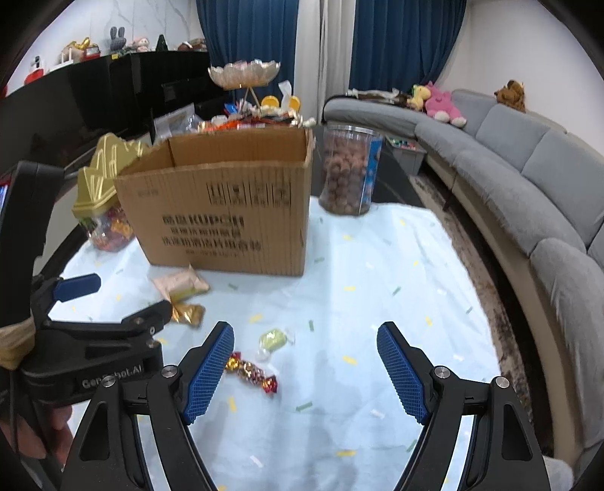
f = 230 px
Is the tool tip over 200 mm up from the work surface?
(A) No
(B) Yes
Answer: (A)
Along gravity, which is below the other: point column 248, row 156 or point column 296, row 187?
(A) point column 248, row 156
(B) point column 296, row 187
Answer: (A)
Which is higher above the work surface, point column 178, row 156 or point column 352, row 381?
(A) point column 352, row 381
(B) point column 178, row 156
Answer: (B)
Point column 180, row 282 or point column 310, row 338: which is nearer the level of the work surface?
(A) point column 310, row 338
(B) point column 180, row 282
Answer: (A)
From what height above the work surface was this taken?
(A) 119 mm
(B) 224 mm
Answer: (B)
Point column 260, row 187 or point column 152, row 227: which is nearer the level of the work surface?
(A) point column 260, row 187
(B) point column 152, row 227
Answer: (B)
